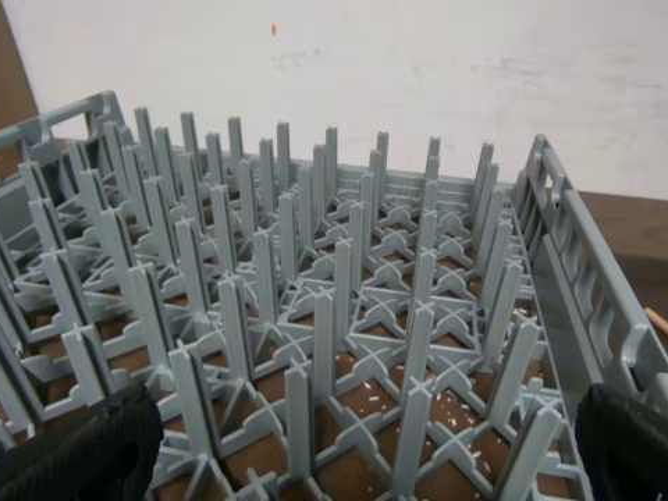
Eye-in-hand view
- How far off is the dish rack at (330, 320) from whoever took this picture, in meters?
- ~0.251 m
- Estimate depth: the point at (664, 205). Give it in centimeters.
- ~54.4 cm
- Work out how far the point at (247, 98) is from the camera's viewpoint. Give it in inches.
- ~23.2 in
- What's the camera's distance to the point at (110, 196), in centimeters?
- ~48.5 cm
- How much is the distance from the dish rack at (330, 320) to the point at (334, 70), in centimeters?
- ~39.7 cm
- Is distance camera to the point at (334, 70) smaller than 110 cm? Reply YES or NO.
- YES
